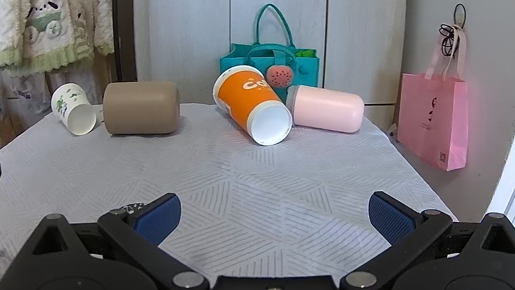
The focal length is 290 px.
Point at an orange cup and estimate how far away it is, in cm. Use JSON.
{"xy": [242, 93], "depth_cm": 39.7}
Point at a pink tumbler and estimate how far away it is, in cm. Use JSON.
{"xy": [316, 107], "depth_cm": 41.9}
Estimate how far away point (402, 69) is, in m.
1.145
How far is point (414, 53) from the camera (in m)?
1.055
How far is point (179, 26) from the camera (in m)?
0.937
